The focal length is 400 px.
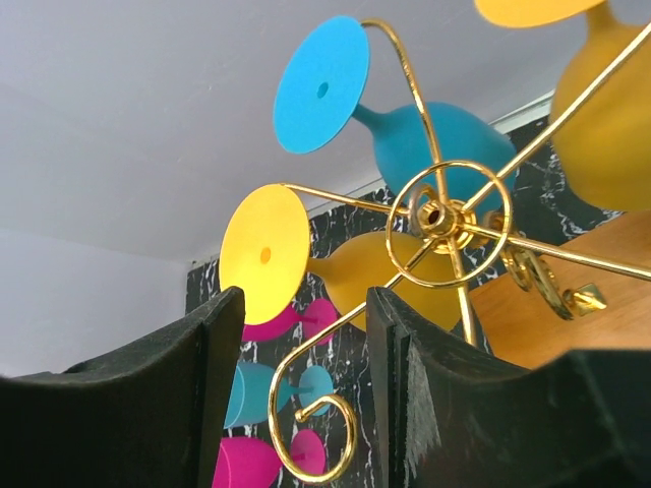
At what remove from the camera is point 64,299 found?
31.93 inches

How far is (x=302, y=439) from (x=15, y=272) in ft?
2.07

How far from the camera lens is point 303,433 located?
618 mm

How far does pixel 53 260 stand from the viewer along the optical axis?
0.81 m

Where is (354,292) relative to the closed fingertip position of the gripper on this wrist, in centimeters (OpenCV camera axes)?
(2.6, 1.1, 10.1)

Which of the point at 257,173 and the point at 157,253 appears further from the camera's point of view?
the point at 157,253

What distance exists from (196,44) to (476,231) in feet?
1.25

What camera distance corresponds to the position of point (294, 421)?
638 mm

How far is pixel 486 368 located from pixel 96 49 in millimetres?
494

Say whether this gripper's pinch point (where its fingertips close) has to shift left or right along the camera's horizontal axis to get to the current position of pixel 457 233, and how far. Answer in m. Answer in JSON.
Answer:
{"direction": "right", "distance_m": 0.063}

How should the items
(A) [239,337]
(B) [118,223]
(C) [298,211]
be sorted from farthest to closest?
(B) [118,223] > (C) [298,211] > (A) [239,337]

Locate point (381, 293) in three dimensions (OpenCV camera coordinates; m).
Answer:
(0.018, 0.015, 0.133)

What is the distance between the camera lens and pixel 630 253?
1.199 ft

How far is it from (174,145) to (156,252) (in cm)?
44.1

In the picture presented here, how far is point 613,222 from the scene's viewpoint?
38.0 centimetres

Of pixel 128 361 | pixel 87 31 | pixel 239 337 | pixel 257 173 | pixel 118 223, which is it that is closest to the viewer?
pixel 128 361

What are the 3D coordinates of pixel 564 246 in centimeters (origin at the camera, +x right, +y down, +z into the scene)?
(24.4, -0.1, 40.8)

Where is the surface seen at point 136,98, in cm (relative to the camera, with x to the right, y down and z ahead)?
(-23.0, -18.2, 48.1)

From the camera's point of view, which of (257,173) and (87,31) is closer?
(87,31)

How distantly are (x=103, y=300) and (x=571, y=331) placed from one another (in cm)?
86.9

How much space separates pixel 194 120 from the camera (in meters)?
0.52

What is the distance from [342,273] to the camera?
250 mm

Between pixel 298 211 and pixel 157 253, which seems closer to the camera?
pixel 298 211

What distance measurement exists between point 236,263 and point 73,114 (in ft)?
1.39

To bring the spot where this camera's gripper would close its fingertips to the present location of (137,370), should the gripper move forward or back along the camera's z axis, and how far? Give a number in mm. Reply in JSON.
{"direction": "back", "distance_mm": 83}

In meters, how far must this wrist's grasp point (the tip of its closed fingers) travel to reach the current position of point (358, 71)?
0.11

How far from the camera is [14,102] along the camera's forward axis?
0.48 metres
